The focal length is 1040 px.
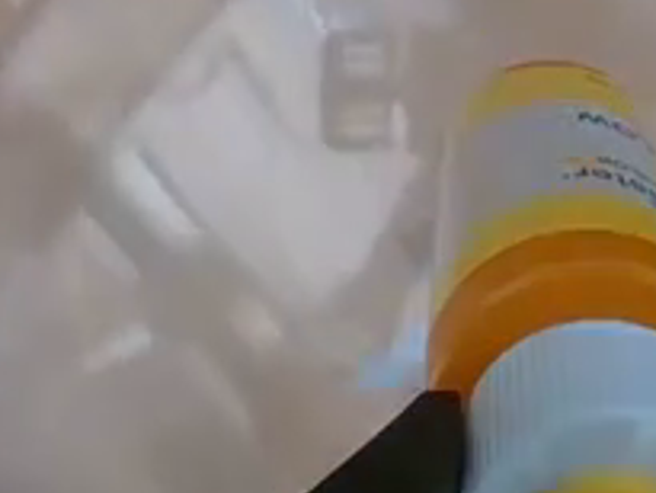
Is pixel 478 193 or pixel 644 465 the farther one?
pixel 478 193

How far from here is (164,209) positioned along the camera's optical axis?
27.3cm

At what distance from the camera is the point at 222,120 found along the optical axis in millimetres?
265

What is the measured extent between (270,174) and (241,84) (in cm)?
2.3

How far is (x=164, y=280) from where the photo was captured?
0.28 metres

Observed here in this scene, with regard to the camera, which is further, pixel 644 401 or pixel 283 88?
pixel 283 88

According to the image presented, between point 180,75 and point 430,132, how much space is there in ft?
0.21

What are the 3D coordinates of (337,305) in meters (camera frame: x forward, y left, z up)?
(0.272, -0.003, -0.015)

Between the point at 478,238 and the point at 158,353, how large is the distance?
176 mm

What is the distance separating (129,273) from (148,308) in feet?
0.03

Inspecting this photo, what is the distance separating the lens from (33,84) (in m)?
0.27

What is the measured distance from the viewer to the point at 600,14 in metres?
0.24

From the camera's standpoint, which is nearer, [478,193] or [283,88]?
[478,193]

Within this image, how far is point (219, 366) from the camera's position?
11.08 inches

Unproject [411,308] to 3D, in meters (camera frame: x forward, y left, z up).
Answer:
(0.269, -0.022, -0.016)

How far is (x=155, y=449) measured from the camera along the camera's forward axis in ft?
0.95

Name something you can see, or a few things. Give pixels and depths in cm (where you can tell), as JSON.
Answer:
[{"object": "clear bin", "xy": [97, 248]}, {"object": "yellow squeeze bottle", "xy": [558, 219], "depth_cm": 11.3}]

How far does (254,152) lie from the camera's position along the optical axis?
0.870 feet
